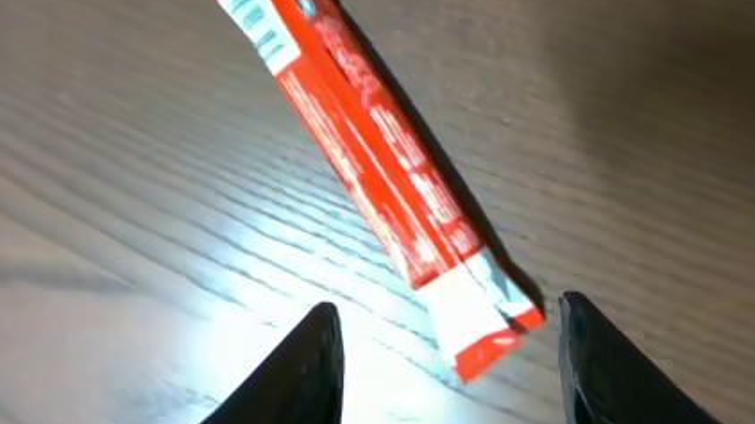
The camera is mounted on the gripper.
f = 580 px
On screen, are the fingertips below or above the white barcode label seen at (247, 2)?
below
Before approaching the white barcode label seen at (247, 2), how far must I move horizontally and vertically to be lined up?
6.5 centimeters to the left, then 3.1 centimeters up
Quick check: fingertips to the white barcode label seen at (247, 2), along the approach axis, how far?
12.3 centimeters
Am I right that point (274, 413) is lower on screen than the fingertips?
yes
